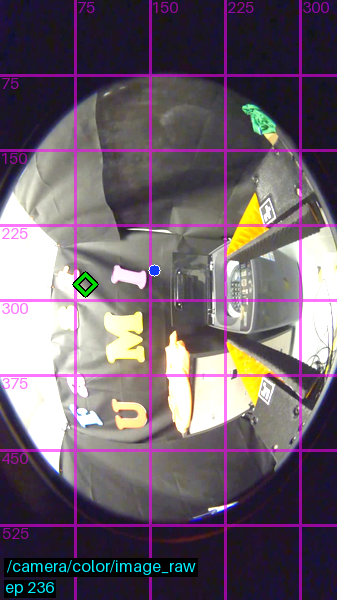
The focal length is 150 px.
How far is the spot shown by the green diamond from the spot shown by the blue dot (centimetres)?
About 62.9 centimetres.

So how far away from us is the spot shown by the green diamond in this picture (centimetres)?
About 97.2 centimetres.

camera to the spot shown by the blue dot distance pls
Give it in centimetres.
About 111.2 centimetres.

